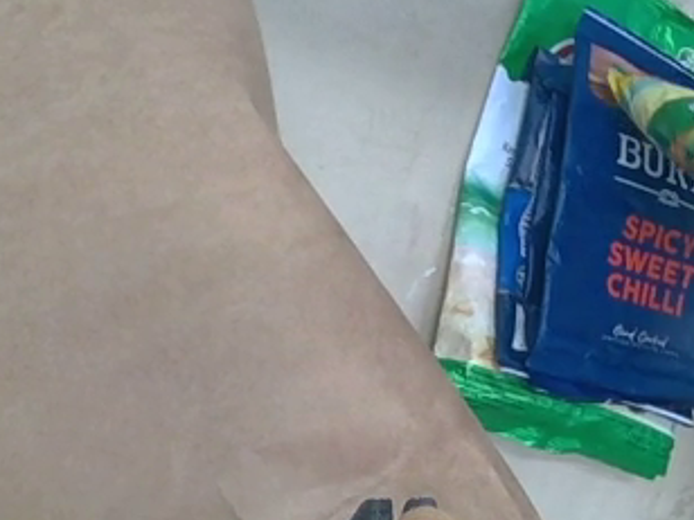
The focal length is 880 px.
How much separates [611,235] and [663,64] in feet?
0.364

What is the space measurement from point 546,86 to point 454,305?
13.3cm

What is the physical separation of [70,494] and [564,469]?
0.382 m

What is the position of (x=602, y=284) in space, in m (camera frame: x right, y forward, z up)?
(0.138, 0.464, -0.013)

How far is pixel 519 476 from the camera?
19.69 inches

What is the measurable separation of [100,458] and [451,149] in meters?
0.332

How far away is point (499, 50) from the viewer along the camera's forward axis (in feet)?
1.654

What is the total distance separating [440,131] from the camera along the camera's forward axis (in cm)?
48.7

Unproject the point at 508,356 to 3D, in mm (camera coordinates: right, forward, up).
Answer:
(83, 446, -50)

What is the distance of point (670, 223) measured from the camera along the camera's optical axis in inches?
18.89

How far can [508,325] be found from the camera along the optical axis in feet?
1.490

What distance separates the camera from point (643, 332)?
47.1 centimetres

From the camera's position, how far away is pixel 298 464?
0.653 ft

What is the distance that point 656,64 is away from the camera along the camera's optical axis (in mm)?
499

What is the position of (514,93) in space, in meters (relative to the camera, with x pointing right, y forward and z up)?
(0.095, 0.500, 0.093)

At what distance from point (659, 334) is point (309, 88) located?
23.0 cm

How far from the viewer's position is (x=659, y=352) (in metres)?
0.471

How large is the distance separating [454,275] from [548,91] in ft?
0.385
